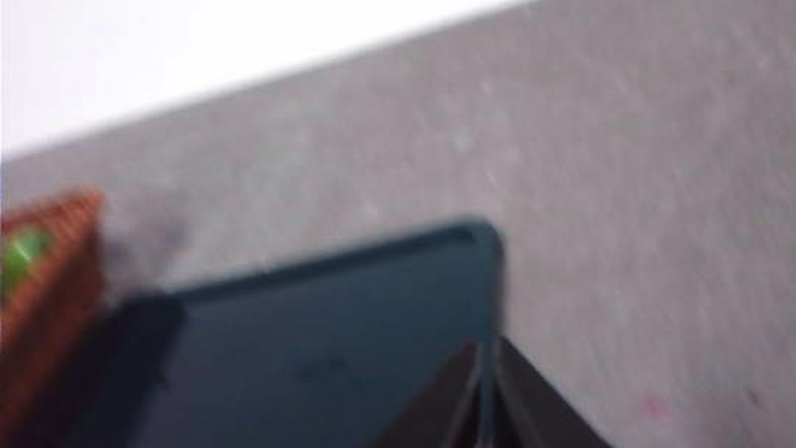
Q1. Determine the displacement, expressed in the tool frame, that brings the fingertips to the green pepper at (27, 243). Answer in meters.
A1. 0.272 to the left, then 0.097 down, then 0.257 forward

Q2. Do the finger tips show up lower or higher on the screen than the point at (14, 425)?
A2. higher

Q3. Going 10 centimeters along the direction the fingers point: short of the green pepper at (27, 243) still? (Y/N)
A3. Y

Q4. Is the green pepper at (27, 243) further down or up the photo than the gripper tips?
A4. up

